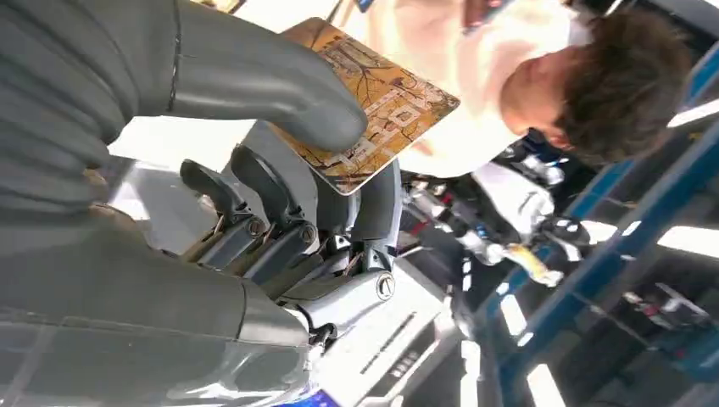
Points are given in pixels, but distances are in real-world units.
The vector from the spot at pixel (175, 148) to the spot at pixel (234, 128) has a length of 119 millimeters.
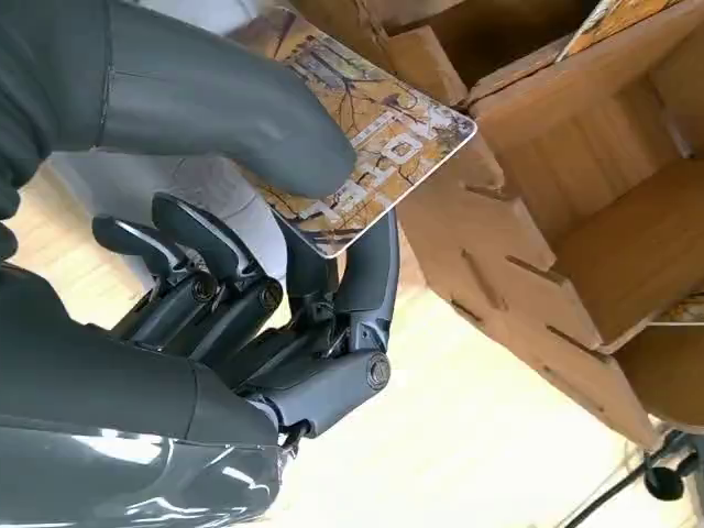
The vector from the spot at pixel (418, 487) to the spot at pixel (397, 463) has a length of 33 millimeters.
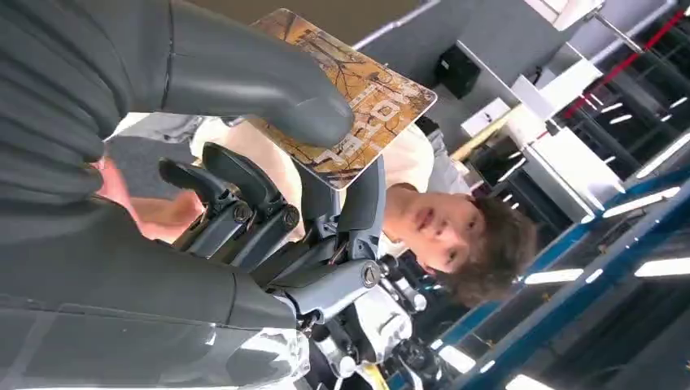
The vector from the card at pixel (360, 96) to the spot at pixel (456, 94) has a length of 2939 millimeters.
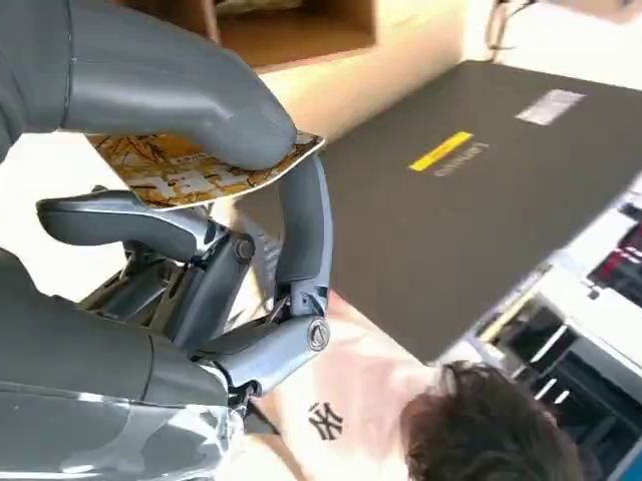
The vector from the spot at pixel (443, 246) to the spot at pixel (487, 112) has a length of 191 millimeters.
